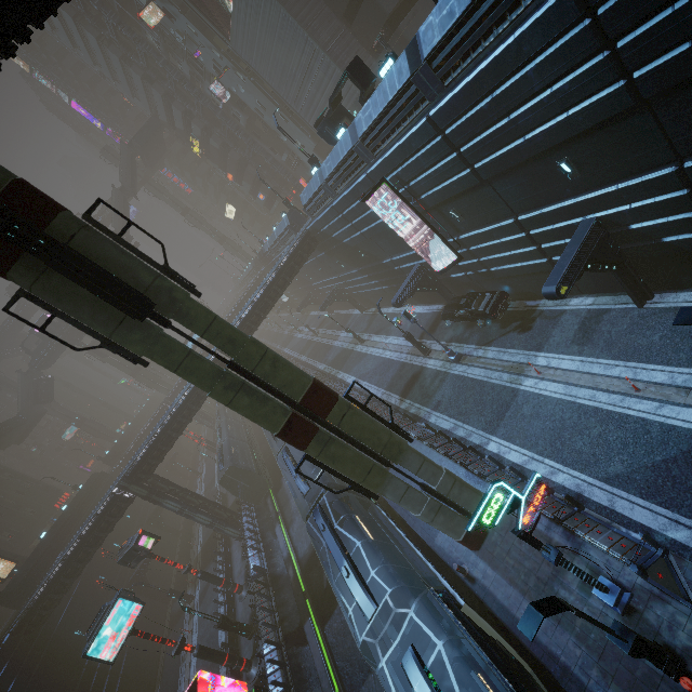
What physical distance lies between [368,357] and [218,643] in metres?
25.2

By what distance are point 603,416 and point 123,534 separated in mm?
51685

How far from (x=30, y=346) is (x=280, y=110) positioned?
256 feet

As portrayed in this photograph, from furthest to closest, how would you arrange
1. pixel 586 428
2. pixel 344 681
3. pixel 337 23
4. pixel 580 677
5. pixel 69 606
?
pixel 69 606, pixel 337 23, pixel 344 681, pixel 586 428, pixel 580 677

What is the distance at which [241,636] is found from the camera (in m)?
23.7

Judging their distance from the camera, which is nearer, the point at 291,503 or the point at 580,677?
the point at 580,677

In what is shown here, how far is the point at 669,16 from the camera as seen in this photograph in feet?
25.8

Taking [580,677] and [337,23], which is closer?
[580,677]

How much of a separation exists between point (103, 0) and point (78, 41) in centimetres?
991

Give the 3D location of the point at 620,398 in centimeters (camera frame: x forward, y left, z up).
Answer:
(1361, -1078, -206)

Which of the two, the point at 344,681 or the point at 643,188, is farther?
the point at 344,681

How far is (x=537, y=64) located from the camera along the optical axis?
33.3 ft

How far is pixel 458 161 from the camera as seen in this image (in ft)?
48.9

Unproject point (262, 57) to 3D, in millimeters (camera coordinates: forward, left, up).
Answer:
(32375, 7841, 26962)

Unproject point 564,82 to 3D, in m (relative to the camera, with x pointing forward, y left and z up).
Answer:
(10.15, -6.42, 7.72)

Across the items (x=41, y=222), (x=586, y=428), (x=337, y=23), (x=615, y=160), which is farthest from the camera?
(x=337, y=23)

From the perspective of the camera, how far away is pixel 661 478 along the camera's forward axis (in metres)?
11.2

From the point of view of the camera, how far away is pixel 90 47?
157ft

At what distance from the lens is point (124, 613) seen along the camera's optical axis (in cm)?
1797

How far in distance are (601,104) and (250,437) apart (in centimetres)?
4436

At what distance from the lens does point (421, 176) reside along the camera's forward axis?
17.1 meters

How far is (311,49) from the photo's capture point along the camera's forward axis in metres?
28.3

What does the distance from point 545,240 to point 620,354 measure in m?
5.87
